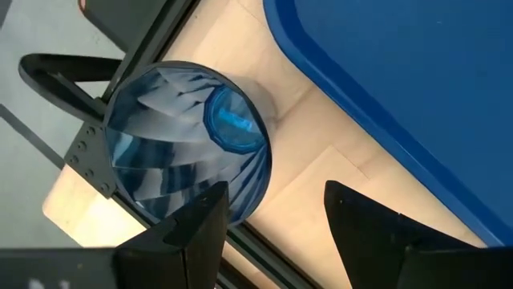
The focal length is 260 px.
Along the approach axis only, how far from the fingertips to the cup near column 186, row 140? Along where the gripper points, the separation between its tips and the cup near column 186, row 140 is 3.9 inches.
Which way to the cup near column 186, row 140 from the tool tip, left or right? To bring the tool in line with the cup near column 186, row 140, nudge it left.
